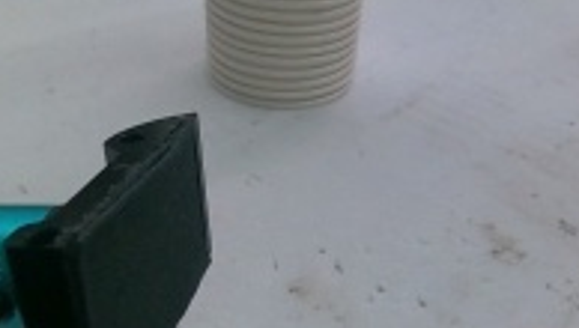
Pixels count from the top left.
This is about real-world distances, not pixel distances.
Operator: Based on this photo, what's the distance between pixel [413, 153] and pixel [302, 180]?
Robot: Approximately 52 mm.
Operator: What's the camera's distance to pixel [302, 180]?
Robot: The camera is 256 mm from pixel [302, 180].
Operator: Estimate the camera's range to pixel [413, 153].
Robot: Roughly 274 mm from the viewpoint.
